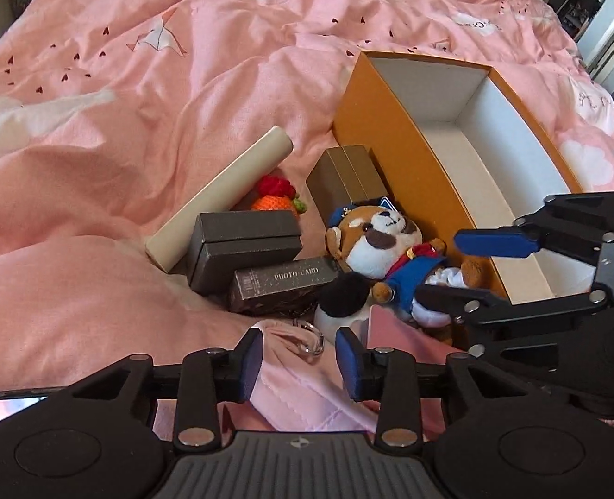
**Question:** Are the camera and point (363,172) separated by more than 40 centimetres?
**Answer:** no

**Question:** distance point (500,359) and point (248,162)
**Answer:** roughly 23.6 centimetres

**Question:** Tell me the distance from the camera to point (547,241).
**Answer:** roughly 15.9 centimetres

